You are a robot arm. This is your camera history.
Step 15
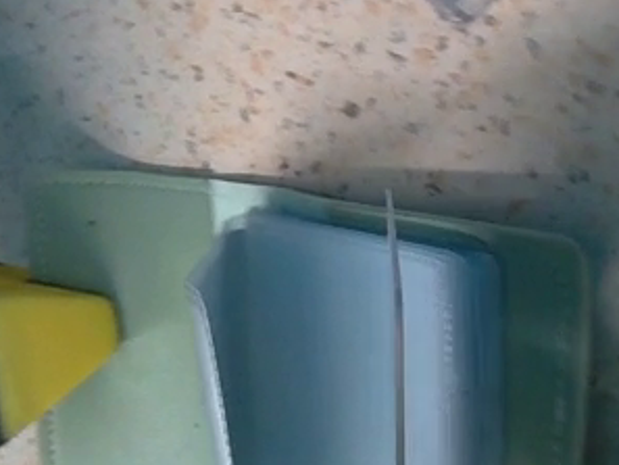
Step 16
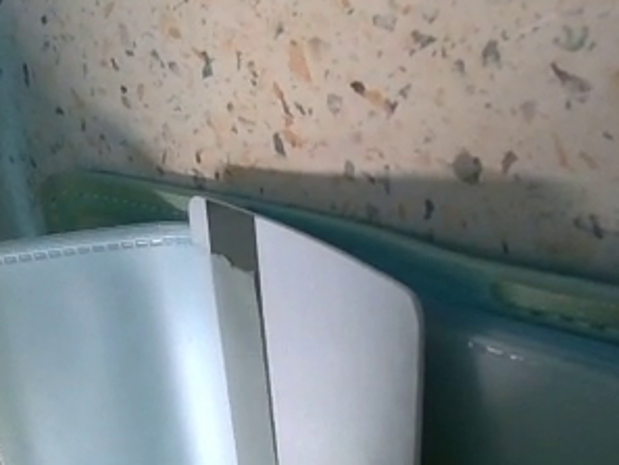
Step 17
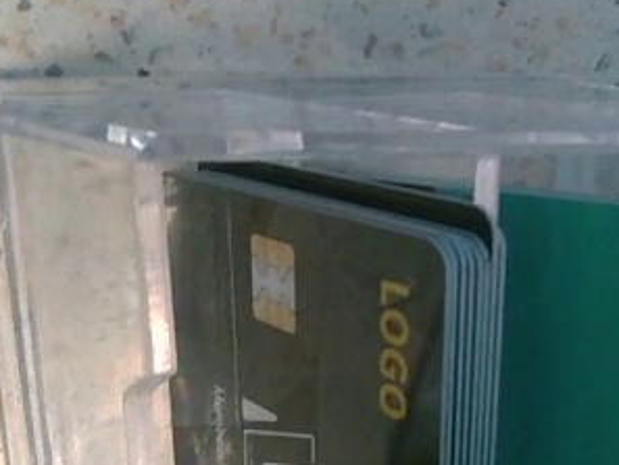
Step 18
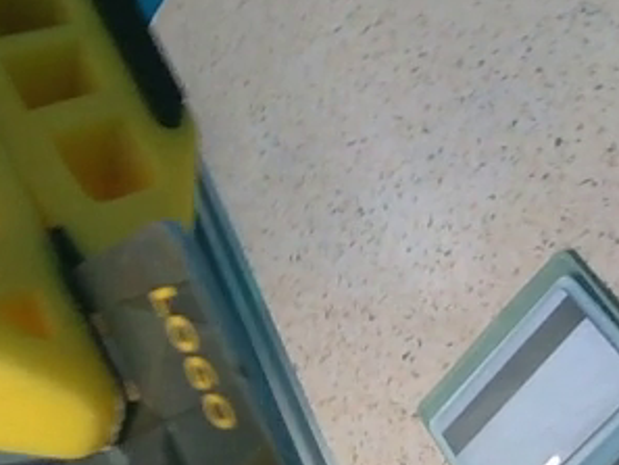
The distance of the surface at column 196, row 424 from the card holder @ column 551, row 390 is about 26 centimetres.
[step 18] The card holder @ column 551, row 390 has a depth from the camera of 32 centimetres.
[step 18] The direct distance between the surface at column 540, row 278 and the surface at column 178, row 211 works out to 26 centimetres.
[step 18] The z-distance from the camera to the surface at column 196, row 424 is 9 centimetres.
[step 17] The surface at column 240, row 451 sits 10 centimetres from the camera.
